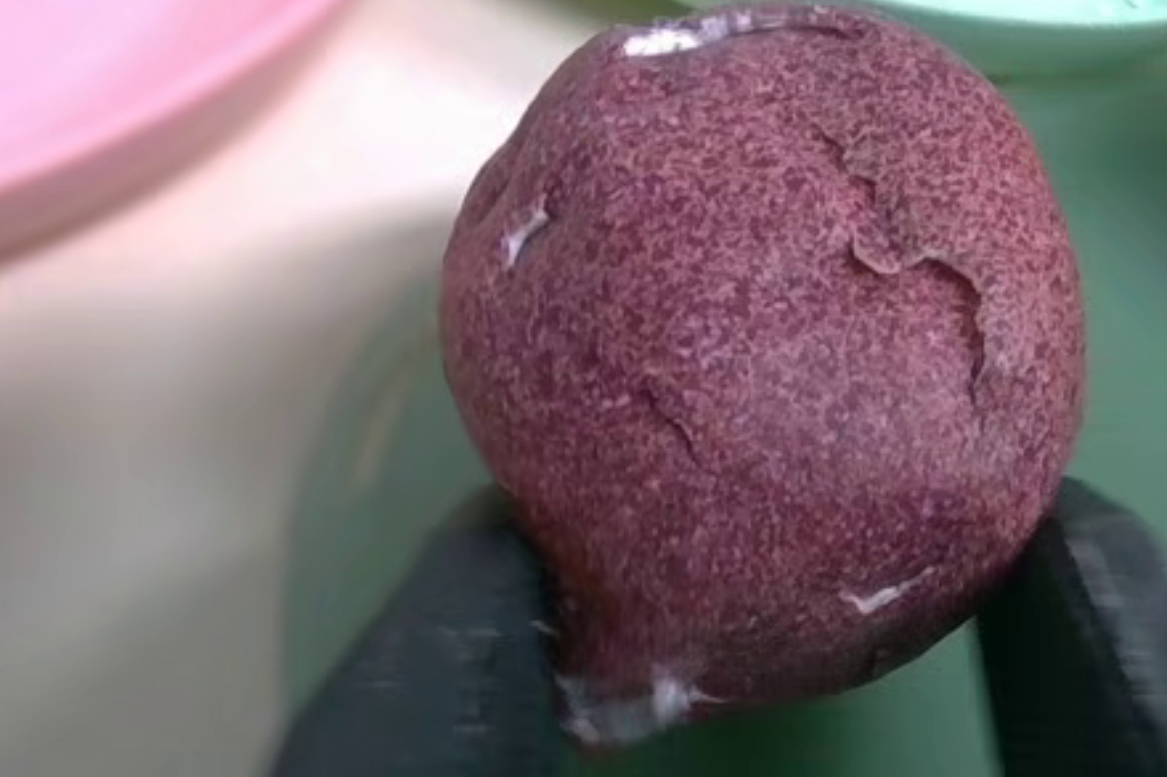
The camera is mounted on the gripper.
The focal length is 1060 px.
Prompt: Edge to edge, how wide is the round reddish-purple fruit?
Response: 4.7 centimetres

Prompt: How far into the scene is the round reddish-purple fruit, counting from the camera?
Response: 7.0 centimetres

